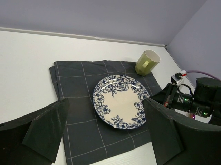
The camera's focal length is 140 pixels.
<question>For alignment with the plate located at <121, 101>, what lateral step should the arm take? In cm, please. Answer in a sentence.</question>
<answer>The horizontal offset in the image from the tool tip to the plate located at <121, 101> is 4.2 cm to the right.</answer>
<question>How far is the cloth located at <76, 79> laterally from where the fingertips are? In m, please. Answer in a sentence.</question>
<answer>The horizontal offset in the image from the tool tip to the cloth located at <76, 79> is 0.123 m to the left.</answer>
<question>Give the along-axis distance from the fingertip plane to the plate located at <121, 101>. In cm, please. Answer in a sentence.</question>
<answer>Along the tool axis, the plate located at <121, 101> sits beyond the tool tip by 18.9 cm.</answer>
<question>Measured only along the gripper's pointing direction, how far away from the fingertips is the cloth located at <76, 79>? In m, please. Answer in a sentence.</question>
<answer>Counting only the direction the gripper points, the cloth located at <76, 79> is ahead of the jaw tips by 0.245 m.</answer>
